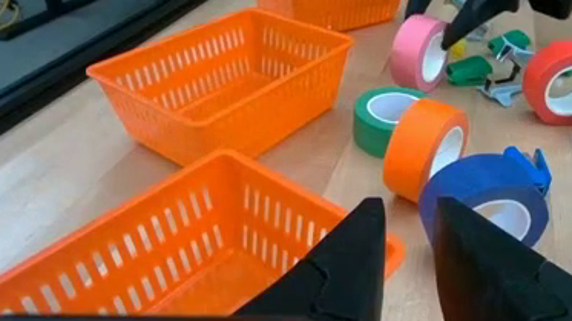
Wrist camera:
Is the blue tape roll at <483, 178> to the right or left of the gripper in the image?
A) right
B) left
A
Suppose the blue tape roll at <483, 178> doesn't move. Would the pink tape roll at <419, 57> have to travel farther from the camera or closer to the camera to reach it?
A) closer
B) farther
A
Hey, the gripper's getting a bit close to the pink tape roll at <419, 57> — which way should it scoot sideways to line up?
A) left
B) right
B
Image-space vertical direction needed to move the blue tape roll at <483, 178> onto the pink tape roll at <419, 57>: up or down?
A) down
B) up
B
